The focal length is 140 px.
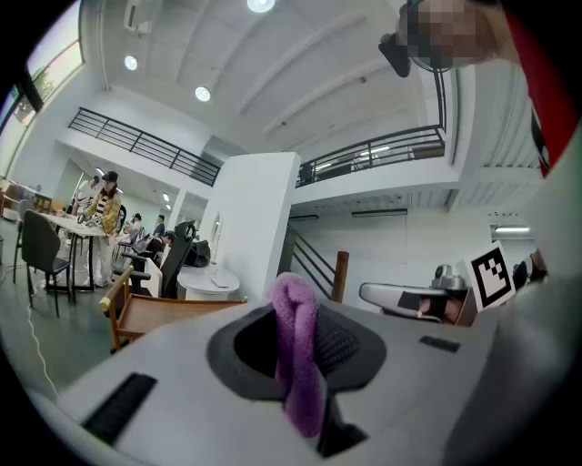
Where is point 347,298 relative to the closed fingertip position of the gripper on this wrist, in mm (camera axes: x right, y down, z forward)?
(1250, 1479, 2670)

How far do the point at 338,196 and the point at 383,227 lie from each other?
51.99 inches

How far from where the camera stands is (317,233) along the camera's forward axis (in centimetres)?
369.3

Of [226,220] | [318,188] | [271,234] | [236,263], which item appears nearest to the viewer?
[271,234]

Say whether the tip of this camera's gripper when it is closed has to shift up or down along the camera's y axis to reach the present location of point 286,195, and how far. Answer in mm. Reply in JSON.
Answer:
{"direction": "up", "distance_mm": 355}

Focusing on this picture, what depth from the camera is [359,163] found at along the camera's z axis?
234.3 cm

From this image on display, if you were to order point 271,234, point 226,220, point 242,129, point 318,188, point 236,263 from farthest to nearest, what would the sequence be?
1. point 242,129
2. point 318,188
3. point 226,220
4. point 236,263
5. point 271,234

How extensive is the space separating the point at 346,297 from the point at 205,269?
9.502 feet

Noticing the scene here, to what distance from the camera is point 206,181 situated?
3.729m

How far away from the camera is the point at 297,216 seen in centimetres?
372.7

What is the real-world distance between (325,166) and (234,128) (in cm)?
369.2

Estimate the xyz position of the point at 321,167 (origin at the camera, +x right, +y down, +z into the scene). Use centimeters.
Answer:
(70.4, -152.2, 305.6)

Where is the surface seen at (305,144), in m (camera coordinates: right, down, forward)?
(0.494, -3.233, 4.612)

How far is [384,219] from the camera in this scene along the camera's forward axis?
270.0 centimetres

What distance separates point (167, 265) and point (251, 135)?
17.741 ft

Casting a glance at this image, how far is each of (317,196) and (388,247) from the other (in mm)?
1832

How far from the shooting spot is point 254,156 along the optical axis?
1.994 meters

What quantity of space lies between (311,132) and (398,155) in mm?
3405

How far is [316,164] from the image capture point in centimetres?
308.1

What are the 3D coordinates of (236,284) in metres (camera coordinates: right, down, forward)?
(-0.391, 0.382, 0.905)

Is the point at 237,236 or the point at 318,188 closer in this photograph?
the point at 237,236

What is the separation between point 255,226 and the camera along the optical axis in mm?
1308

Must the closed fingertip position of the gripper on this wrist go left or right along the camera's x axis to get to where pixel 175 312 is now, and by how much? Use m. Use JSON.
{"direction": "left", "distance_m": 0.473}

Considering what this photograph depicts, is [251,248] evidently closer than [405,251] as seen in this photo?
Yes

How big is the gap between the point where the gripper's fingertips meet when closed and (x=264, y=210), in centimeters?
122.0

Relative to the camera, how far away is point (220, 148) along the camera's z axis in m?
4.304

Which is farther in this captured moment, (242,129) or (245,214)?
(242,129)
